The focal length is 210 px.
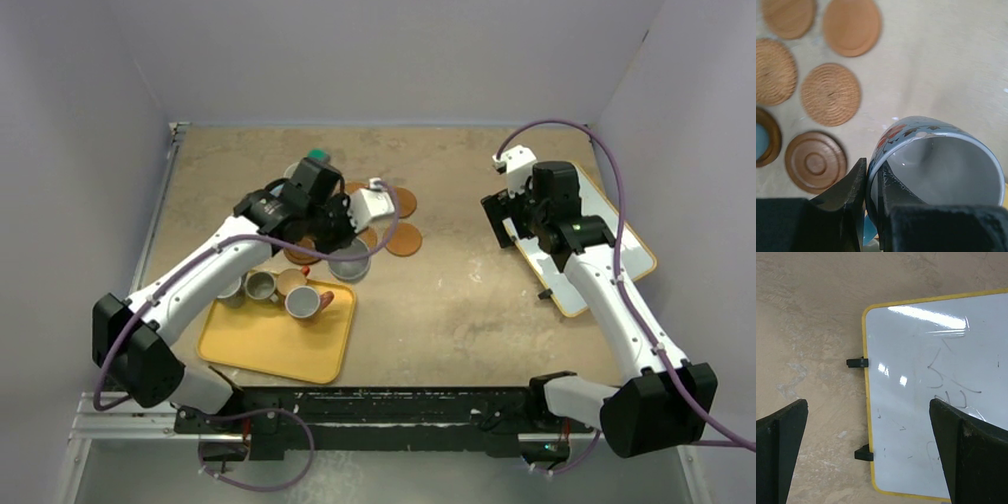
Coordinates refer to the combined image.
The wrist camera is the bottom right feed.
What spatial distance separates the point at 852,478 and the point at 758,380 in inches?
8.70

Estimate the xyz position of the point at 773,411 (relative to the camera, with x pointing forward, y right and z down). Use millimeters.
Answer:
(295, -161, 50)

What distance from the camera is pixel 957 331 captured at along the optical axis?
0.283 meters

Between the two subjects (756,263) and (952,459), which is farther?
(756,263)

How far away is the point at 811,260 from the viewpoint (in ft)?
0.989

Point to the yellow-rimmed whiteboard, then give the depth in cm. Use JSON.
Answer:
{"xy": [945, 383], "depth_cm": 29.4}

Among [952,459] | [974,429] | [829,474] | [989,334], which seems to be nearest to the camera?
[974,429]

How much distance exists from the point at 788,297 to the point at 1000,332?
0.970ft

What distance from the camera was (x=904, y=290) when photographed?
0.360 meters

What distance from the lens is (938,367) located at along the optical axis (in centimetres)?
29.3

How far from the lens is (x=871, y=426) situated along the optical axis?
0.323m

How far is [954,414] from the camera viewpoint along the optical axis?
11.1 cm

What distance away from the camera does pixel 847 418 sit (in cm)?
33.8

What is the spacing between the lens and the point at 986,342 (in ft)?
0.908

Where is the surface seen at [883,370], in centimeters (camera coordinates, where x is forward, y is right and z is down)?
(30.9, 0.2, -1.1)

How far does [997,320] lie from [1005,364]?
0.058m

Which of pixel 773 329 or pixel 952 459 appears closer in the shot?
pixel 952 459

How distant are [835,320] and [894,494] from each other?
0.295 m
